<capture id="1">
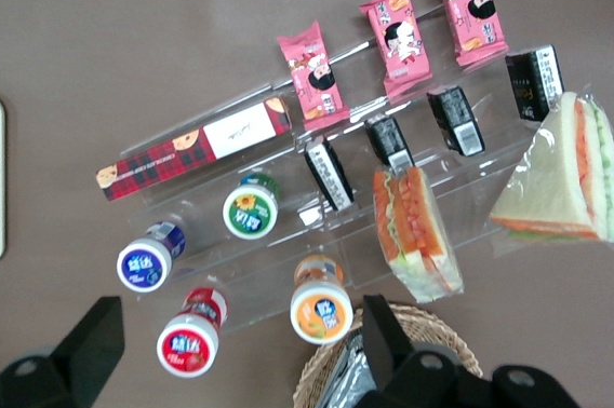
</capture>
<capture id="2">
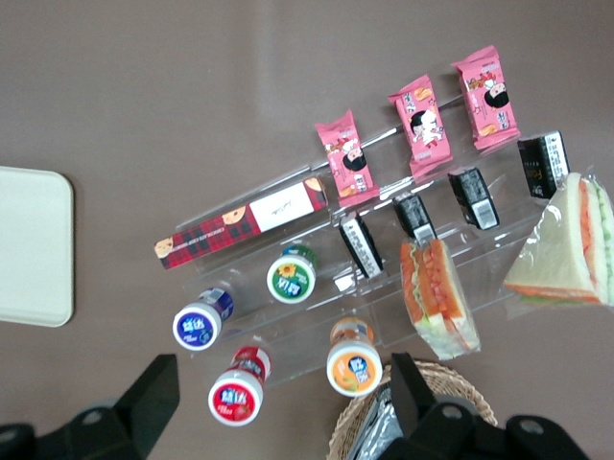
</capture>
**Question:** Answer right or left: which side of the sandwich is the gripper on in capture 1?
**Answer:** Left.

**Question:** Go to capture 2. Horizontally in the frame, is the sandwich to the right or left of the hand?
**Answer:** Right.

